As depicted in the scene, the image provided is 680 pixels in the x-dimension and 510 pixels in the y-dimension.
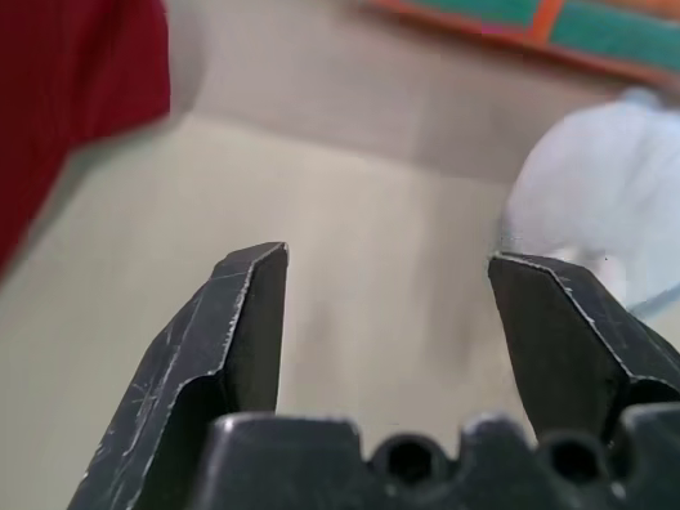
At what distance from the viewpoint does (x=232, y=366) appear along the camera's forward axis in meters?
0.06

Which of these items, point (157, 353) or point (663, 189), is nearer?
point (157, 353)

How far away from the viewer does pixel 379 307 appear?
154mm

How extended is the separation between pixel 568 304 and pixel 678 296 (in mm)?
104

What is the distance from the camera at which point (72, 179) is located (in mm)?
160

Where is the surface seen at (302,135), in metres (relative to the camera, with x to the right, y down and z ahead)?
(-0.015, -0.046, 0.196)

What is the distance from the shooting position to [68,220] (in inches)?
5.91

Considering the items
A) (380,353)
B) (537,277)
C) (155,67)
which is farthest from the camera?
(155,67)

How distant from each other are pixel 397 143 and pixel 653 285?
0.11 meters

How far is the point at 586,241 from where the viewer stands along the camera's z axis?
0.496 ft

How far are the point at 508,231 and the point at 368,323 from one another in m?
0.07

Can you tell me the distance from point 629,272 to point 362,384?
84 mm

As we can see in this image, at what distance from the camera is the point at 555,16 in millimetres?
217

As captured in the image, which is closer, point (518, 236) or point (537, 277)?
point (537, 277)

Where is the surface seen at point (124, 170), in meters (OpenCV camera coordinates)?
(-0.070, -0.027, 0.165)

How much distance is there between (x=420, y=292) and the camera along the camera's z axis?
161 millimetres

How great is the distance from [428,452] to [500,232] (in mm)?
139

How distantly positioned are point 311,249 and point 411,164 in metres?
0.06

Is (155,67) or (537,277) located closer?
(537,277)

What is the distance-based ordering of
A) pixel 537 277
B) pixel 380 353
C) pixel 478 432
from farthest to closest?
pixel 380 353, pixel 537 277, pixel 478 432

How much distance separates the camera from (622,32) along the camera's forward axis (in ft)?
0.72

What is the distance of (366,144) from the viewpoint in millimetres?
201

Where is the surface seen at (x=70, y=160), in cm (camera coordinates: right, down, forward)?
(-8.7, -3.1, 16.4)
